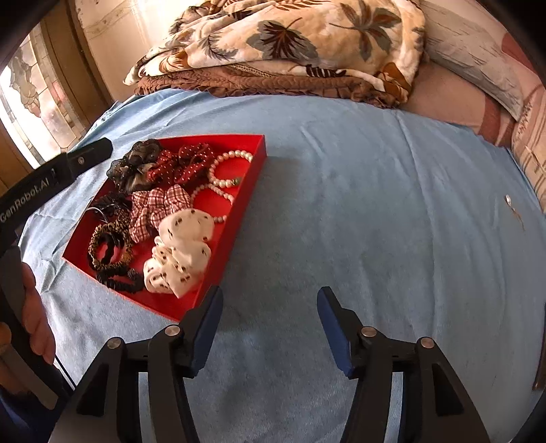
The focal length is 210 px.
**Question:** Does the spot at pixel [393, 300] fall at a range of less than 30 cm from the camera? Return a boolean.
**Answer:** true

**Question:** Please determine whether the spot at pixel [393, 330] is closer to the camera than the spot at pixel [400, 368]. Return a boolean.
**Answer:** false

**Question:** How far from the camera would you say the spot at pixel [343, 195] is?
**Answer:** Estimated at 23.1 cm.

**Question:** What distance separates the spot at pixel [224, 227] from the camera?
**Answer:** Roughly 17.9 cm.

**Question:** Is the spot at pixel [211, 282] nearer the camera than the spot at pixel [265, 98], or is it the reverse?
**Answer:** It looks like the spot at pixel [211, 282] is nearer.

